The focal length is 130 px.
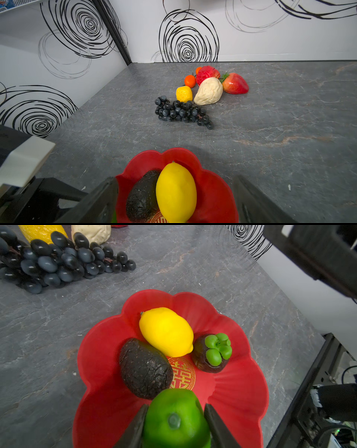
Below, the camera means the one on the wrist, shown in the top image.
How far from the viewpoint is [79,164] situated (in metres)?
0.370

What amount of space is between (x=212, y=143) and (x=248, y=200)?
0.744 ft

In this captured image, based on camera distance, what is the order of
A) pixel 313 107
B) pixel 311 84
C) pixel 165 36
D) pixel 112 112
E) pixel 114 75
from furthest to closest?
1. pixel 114 75
2. pixel 165 36
3. pixel 112 112
4. pixel 311 84
5. pixel 313 107

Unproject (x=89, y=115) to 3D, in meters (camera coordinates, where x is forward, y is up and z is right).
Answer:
(0.528, -0.018, -0.363)

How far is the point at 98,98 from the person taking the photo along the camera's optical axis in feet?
1.978

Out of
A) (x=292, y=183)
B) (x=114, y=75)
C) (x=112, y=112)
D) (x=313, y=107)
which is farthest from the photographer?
(x=114, y=75)

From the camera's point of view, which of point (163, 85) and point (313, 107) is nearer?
point (313, 107)

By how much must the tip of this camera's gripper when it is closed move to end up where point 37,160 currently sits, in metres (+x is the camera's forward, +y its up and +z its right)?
(0.013, 0.010, -0.121)

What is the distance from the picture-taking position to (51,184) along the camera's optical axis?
6.26 inches

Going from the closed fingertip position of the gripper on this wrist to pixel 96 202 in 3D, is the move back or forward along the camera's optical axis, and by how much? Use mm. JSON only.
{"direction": "back", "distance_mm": 23}

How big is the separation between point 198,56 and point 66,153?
636 millimetres

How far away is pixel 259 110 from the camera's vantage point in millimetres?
323

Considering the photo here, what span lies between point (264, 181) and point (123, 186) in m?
0.270

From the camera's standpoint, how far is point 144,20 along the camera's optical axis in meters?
0.630

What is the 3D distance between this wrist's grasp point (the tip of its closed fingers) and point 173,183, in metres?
0.120

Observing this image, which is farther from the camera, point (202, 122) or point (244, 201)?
point (202, 122)

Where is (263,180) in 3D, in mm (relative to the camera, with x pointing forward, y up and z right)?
(227, -118, 161)

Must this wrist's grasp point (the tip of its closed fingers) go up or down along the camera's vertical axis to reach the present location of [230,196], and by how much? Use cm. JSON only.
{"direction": "down", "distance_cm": 6.7}

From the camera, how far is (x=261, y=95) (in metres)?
0.353

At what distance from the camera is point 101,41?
0.698 metres

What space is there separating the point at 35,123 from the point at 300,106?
927 millimetres

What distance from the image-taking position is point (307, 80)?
1.123ft

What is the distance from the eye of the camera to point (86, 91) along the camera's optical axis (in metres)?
0.670

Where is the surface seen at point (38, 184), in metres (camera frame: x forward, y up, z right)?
(0.152, -0.084, -0.167)

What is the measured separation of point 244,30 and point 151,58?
1.634 feet

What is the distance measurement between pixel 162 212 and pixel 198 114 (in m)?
0.220
